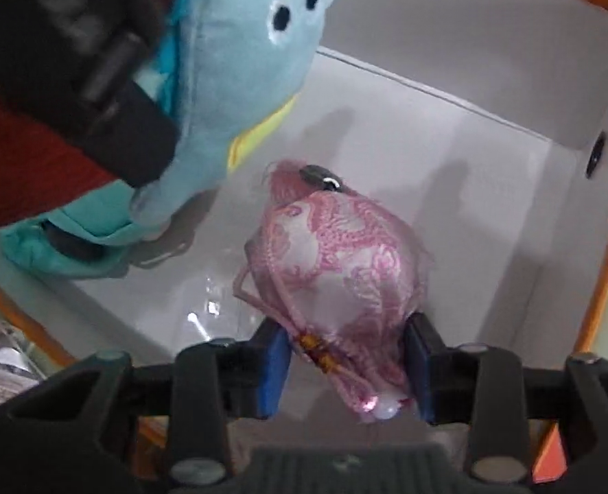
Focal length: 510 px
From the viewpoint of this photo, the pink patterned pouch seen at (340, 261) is 5.6 inches away.
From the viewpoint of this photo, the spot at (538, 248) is 9.2 inches away.
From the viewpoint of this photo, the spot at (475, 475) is 2.4 inches away.
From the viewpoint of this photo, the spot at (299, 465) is 2.6 inches away.
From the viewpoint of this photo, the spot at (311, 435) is 8.6 inches away.
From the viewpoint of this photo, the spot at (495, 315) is 8.9 inches away.
